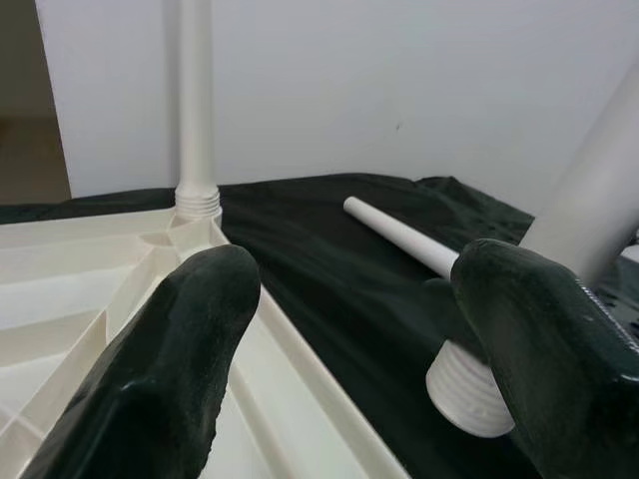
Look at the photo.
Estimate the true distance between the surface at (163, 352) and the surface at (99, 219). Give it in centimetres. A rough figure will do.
41 centimeters

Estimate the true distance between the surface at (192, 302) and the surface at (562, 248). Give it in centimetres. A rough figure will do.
21 centimeters

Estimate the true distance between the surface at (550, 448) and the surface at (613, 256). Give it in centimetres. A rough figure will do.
19 centimeters

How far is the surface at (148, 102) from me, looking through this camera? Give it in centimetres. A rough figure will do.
48 centimeters

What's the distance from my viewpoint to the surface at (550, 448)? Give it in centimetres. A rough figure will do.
7 centimeters

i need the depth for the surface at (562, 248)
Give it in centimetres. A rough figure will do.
21 centimeters

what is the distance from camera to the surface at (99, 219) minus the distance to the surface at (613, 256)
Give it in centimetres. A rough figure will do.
20 centimeters

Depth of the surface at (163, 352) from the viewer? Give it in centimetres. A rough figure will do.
6 centimeters

